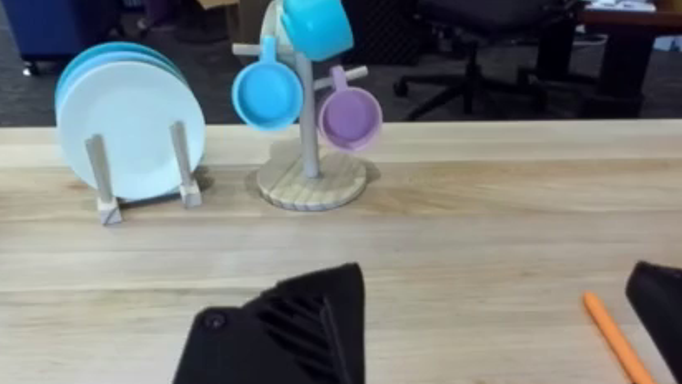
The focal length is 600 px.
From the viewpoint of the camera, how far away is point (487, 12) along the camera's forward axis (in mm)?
2004

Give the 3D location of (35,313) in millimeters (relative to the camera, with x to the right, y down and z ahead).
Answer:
(-214, 86, 425)

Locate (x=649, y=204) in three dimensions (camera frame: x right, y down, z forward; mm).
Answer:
(272, 11, 522)

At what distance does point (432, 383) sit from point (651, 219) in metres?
0.267

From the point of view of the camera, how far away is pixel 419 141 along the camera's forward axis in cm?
63.0

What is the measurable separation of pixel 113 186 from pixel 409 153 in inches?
11.01

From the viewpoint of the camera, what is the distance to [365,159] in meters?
0.601

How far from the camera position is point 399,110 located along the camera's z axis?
2788mm

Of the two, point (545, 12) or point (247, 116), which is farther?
point (545, 12)

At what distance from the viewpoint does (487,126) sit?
2.158 feet

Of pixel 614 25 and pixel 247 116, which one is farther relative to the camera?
pixel 614 25

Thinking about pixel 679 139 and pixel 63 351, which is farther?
pixel 679 139

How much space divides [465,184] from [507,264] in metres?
0.119

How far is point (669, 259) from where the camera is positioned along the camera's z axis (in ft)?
1.499

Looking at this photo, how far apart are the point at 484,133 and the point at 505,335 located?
0.297m

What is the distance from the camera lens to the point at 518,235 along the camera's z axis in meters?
0.488

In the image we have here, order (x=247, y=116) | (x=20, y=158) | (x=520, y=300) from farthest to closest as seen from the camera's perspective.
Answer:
1. (x=20, y=158)
2. (x=247, y=116)
3. (x=520, y=300)

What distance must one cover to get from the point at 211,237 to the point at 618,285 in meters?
0.318

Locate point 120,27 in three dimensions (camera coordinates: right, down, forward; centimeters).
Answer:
(-138.0, -102.4, 390.9)

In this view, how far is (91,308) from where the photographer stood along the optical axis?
42.7cm

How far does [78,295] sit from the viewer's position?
439mm

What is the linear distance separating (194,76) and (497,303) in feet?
10.019

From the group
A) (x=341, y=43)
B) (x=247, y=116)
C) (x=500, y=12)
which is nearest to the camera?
(x=341, y=43)
